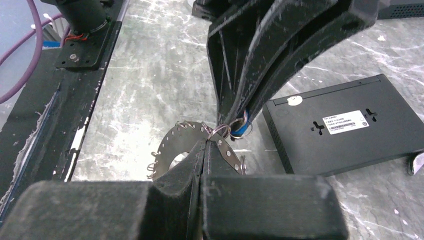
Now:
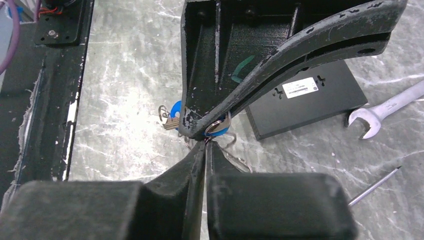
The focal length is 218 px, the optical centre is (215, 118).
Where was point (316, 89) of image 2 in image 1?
[366, 124]
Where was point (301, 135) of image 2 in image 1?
[348, 183]
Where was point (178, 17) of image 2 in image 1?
[203, 45]
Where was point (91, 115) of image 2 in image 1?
[97, 143]
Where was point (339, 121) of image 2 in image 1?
[398, 167]
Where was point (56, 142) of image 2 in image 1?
[54, 172]
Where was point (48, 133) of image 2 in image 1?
[47, 161]
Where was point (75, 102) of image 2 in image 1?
[83, 127]
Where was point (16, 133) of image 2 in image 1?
[13, 159]
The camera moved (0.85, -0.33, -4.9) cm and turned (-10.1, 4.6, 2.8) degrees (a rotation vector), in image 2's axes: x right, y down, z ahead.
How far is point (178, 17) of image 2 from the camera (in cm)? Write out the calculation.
Match in image 1: (203, 45)
Lens distortion: small
With the camera's turn undone = (203, 45) rotated by (10.1, -4.6, -2.8) degrees = (179, -1)
Disparity in y = -1 - 17 = -18 px
Pixels from centre = -1 - 118 = -119 px
Depth = (focal length * move down - pixels from centre * move ahead) / disparity = (218 * (-0.33) - (-119) * (-4.9)) / (-18) = (-71.94 - 583.1) / (-18) = -655.04 / (-18) = 36.4 cm
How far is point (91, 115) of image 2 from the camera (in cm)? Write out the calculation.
Match in image 1: (97, 143)
Lens distortion: small
With the camera's turn undone = (97, 143) rotated by (10.1, -4.6, -2.8) degrees = (75, 111)
Disparity in x = 75 - 91 = -16 px
Pixels from centre = 75 - 215 = -140 px
Depth = (focal length * move right - pixels from centre * move ahead) / disparity = (218 * 0.85 - (-140) * (-4.9)) / (-16) = (185.3 - 686) / (-16) = -500.7 / (-16) = 31.3 cm
